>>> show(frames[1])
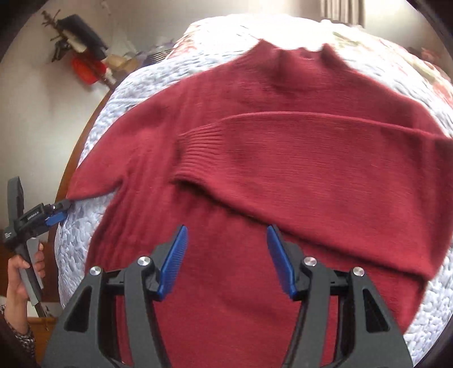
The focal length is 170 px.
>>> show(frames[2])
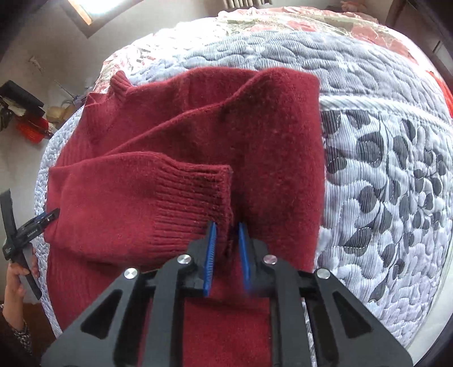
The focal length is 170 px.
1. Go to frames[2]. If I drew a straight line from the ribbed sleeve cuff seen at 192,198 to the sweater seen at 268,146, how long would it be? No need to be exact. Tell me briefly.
About 6 cm, straight-line.
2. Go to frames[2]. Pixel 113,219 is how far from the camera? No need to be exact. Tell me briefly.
That's 13 cm.
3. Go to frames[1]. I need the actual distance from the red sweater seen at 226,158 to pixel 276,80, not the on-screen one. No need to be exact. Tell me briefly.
About 12 cm.
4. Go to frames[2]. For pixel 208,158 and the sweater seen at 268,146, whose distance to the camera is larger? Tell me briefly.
Pixel 208,158 is more distant.
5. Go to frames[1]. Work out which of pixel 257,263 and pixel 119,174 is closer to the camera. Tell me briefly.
Pixel 257,263, I think.
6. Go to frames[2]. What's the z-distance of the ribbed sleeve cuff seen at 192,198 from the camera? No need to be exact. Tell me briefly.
Close to 11 cm.
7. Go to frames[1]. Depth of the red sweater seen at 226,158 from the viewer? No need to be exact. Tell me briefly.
About 20 cm from the camera.
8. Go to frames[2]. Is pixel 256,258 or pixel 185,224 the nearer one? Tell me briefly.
The nearer one is pixel 256,258.
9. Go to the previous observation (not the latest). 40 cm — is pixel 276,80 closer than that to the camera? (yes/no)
Yes.
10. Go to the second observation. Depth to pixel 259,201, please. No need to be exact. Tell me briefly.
10 cm, roughly.
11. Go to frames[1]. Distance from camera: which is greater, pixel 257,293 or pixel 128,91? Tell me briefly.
Farther: pixel 128,91
